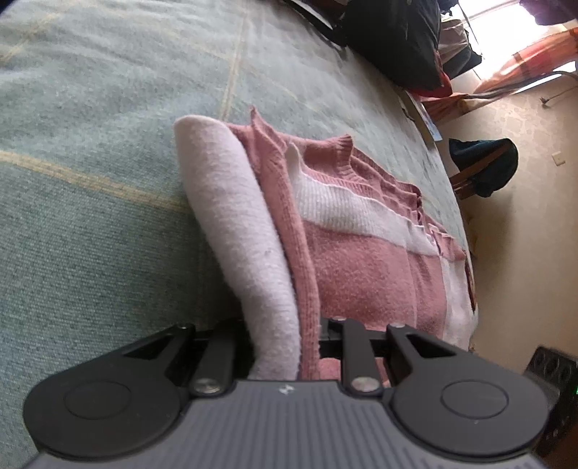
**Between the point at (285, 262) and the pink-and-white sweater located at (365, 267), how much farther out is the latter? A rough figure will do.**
0.08 metres

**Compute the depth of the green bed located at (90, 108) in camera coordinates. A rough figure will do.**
0.10 metres

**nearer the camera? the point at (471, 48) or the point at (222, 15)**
the point at (222, 15)

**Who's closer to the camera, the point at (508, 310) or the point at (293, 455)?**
the point at (293, 455)

